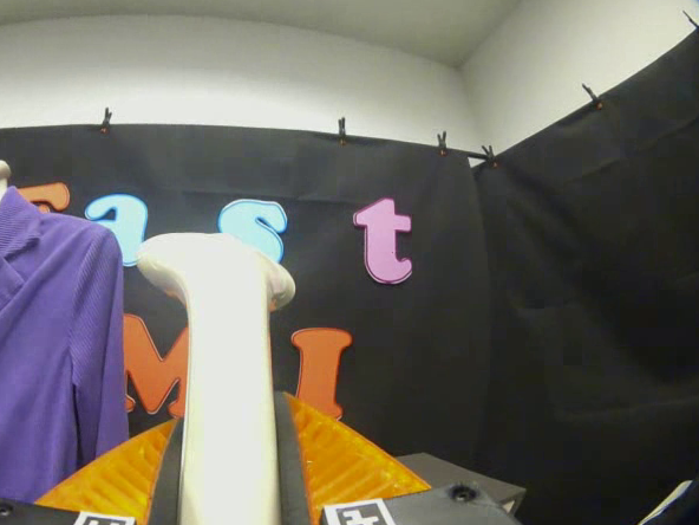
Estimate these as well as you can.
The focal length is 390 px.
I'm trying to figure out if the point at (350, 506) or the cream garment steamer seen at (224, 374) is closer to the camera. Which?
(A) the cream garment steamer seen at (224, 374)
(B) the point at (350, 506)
B
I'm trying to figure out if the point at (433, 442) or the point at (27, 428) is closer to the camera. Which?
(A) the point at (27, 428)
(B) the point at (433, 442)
A
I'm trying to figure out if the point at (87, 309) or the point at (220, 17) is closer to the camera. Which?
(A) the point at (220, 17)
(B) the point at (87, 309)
B
